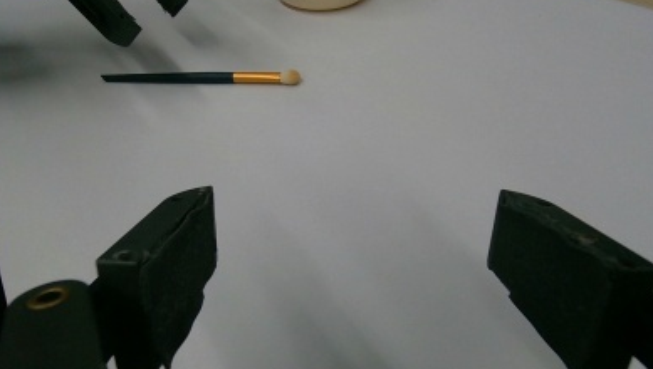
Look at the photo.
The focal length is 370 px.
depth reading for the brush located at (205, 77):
26.9 cm
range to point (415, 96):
25.2 cm
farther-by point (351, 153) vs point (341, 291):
5.5 cm
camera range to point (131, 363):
6.7 cm
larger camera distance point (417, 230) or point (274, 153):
point (274, 153)
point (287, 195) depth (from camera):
19.9 cm
